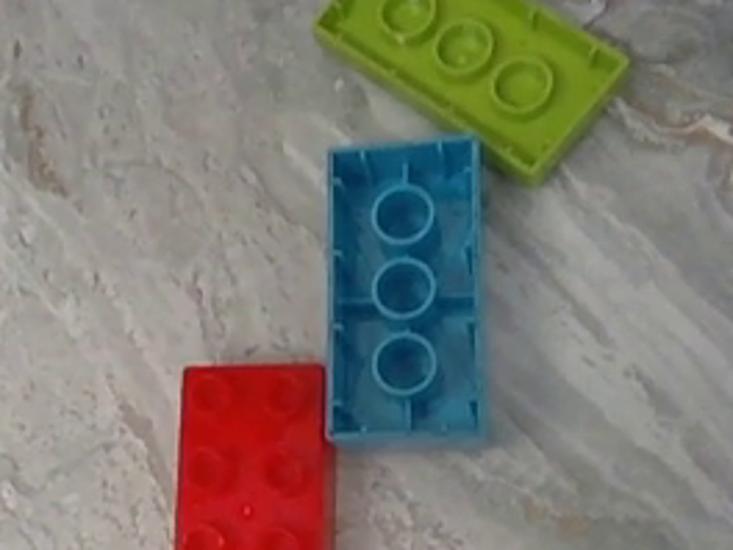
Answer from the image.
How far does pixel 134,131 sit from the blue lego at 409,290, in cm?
Approximately 8.7 cm

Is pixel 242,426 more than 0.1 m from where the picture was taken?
Yes

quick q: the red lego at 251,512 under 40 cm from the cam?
Yes

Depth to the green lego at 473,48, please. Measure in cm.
Approximately 26.0 cm

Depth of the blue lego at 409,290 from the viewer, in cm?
Approximately 23.8 cm

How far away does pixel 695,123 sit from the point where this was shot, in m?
Approximately 0.256 m

